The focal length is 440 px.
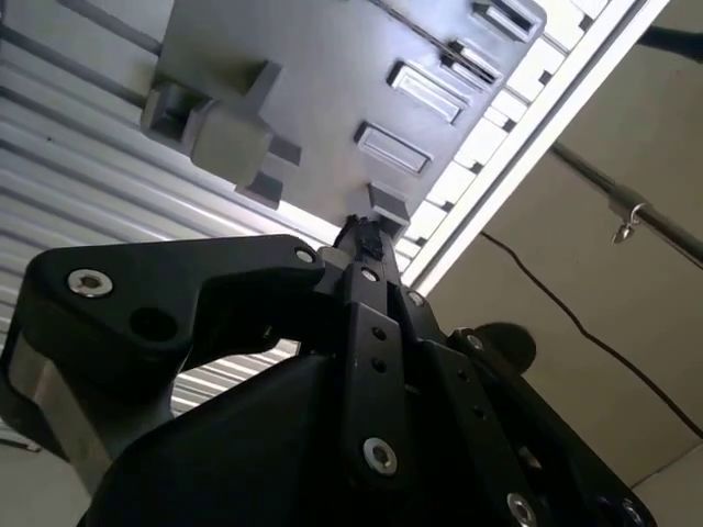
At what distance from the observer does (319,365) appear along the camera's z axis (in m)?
0.086

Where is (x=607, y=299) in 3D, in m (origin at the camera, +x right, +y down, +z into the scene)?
(0.920, 0.131, 1.538)

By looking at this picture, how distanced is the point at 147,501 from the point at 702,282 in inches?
77.00

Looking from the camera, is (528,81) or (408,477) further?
(528,81)

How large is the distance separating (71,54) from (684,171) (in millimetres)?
1543

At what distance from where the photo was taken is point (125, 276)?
75 millimetres

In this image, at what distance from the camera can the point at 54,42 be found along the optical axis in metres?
0.284

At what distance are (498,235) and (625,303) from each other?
621 mm

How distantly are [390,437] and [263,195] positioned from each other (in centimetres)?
26.2

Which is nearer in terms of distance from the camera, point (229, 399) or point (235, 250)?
point (229, 399)

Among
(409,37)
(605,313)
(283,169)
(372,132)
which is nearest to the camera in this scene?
(409,37)

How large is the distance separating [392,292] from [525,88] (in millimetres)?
264

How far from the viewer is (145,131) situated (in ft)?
0.909

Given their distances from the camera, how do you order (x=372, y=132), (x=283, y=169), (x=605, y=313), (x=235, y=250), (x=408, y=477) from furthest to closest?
(x=605, y=313), (x=283, y=169), (x=372, y=132), (x=235, y=250), (x=408, y=477)

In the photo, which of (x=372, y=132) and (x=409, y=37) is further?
(x=372, y=132)

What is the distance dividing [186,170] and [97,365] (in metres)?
0.301

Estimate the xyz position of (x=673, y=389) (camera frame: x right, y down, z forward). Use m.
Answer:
(1.403, 0.549, 1.863)

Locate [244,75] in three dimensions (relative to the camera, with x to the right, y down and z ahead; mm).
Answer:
(-73, -129, 298)

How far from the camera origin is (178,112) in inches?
11.67

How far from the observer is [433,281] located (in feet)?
1.355

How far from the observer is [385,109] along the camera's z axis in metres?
0.314

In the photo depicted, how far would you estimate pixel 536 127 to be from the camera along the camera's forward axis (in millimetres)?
340

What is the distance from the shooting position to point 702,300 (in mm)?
1578
